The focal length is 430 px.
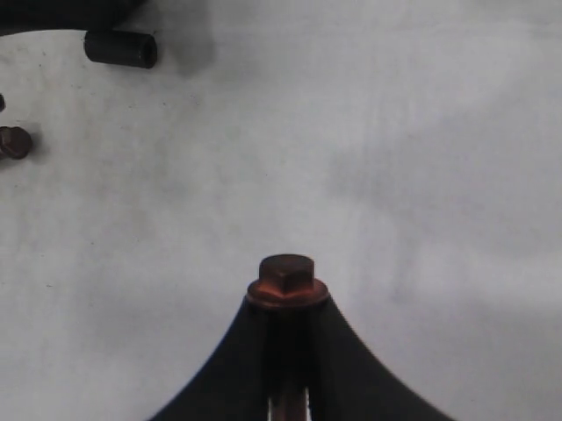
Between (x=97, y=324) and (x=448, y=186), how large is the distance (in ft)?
0.65

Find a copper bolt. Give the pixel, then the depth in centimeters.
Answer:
(286, 279), 9.7 centimeters

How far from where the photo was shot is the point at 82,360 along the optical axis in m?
0.24

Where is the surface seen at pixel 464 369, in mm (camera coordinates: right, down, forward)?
(82, 81, 198)

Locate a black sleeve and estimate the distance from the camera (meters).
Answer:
(121,46), 0.223 meters

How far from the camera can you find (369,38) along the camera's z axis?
200 millimetres

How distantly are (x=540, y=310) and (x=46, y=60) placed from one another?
10.90 inches

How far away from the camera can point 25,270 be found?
247 millimetres

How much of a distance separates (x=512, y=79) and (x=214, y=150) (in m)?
0.14

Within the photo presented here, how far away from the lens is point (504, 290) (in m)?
0.20

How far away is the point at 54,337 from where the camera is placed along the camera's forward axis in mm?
246

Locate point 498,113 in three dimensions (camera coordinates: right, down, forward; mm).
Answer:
(94, -35, 193)

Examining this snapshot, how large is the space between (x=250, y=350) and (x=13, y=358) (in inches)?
9.19

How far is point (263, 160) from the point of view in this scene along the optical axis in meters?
0.22

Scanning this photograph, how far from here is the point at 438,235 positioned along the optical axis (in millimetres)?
199

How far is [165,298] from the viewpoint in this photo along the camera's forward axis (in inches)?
9.14
